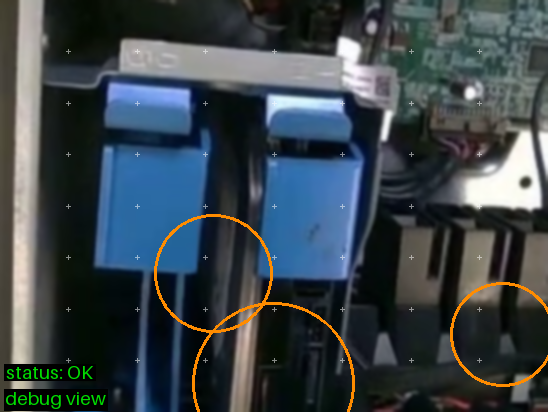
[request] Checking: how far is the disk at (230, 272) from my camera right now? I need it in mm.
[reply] 180
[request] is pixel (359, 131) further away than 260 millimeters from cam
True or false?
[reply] false
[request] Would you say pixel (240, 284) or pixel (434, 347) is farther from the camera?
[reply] pixel (434, 347)
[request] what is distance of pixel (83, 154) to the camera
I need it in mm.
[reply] 154
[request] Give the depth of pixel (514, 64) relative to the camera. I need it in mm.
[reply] 303
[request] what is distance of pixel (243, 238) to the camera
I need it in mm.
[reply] 170
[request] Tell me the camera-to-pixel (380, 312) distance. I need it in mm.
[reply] 243
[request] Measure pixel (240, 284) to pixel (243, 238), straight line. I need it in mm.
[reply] 10
